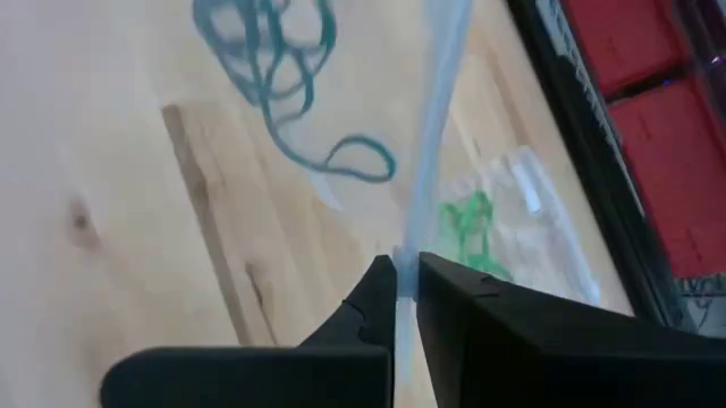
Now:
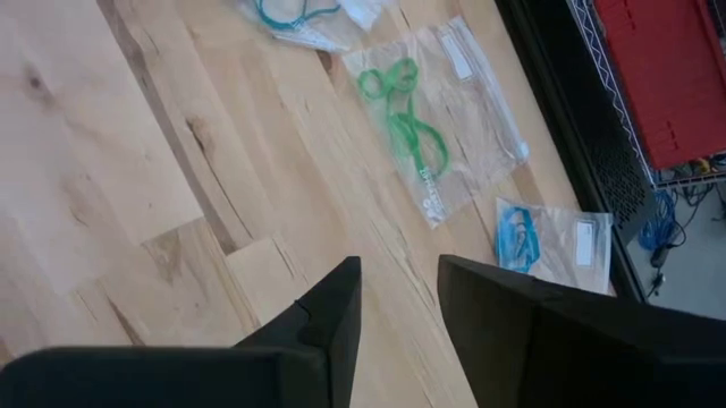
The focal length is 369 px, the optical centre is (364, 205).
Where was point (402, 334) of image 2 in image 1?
out of view
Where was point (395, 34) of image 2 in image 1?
[468, 164]
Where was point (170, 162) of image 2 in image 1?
[222, 320]
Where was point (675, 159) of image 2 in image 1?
[699, 269]
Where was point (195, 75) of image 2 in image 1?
[261, 210]
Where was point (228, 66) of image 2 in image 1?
[298, 200]
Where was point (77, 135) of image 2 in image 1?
[116, 287]
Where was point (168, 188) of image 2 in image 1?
hidden
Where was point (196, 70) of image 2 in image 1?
[263, 205]
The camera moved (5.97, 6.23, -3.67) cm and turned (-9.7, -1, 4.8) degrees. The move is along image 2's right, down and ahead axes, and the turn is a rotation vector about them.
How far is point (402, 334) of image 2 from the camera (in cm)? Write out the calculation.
Same point in image 1: out of view, so can't triangulate
Estimated depth: about 29.9 cm
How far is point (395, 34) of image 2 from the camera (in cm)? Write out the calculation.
Same point in image 1: (468, 164)
Lens distortion: small
With the camera's turn undone = (468, 164) rotated by (9.7, 1, -4.8) degrees = (472, 89)
Parallax in x = 472 - 395 = 77 px
Pixels from centre = 472 - 364 = 108 px
Depth = (focal length * move right - pixels from centre * move ahead) / parallax = (369 * 5.97 - 108 * (-3.67)) / 77 = (2202.93 - (-396.36)) / 77 = 2599.29 / 77 = 33.8 cm
